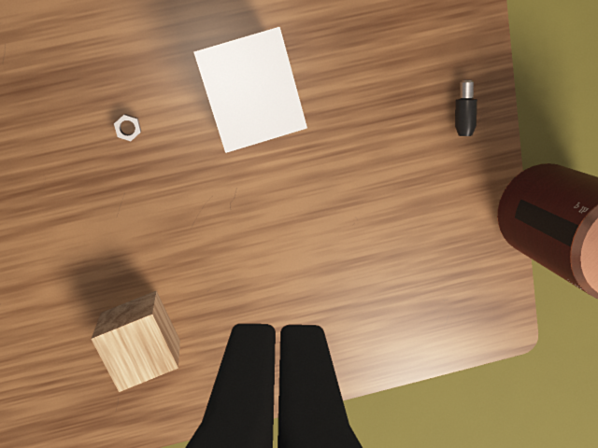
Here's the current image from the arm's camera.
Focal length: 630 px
(1) the depth at the plug at column 465, row 109?
[1] 21 cm [2] 46 cm [3] 10 cm
Solution: 2
(2) How far does the camera sit from the block at column 251, row 89?
[1] 56 cm [2] 84 cm [3] 37 cm
Solution: 3
(3) Between the spot at pixel column 543, row 365 and the spot at pixel column 92, row 184, which is further from where the shot was taken?
[1] the spot at pixel column 543, row 365 [2] the spot at pixel column 92, row 184
Solution: 1
